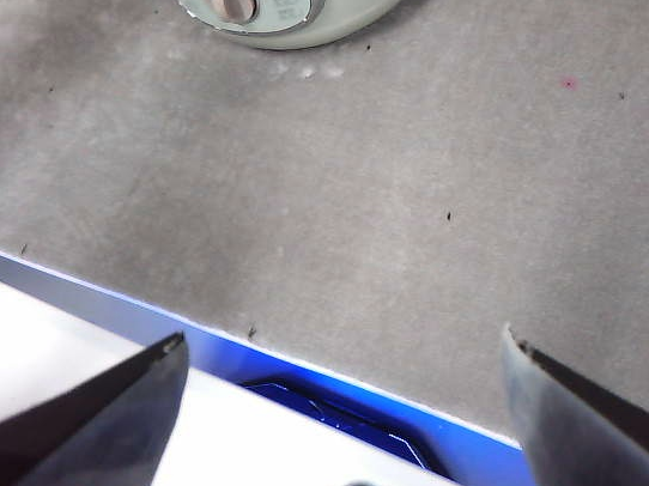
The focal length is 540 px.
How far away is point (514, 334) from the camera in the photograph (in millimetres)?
338

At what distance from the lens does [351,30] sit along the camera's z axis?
42.0 centimetres

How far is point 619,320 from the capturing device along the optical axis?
1.064ft

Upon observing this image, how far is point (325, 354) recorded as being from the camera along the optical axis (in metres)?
0.365

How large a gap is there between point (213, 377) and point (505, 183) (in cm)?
24.6

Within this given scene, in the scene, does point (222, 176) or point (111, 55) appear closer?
point (222, 176)

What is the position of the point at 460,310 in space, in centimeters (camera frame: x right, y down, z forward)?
(9.0, 4.5, 35.2)

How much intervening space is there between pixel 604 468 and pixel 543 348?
25.9cm

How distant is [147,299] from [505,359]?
1.104ft

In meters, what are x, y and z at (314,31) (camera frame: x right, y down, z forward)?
(-0.007, -0.159, 0.408)

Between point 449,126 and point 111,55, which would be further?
point 111,55

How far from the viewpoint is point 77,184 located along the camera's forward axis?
18.40 inches

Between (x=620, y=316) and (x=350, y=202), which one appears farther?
(x=350, y=202)

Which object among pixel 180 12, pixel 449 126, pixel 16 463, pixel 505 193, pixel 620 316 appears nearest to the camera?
pixel 16 463

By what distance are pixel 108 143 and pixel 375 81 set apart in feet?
0.766

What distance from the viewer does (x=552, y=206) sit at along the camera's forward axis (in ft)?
1.174

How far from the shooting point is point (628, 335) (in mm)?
320

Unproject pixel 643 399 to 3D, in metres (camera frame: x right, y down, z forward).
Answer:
(0.186, 0.091, 0.307)

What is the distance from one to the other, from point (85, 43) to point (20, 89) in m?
0.073

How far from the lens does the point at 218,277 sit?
40.6 centimetres

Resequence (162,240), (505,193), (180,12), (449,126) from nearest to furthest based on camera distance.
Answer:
(505,193) → (449,126) → (162,240) → (180,12)

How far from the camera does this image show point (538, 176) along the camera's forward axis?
0.367 m

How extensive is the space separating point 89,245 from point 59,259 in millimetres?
27
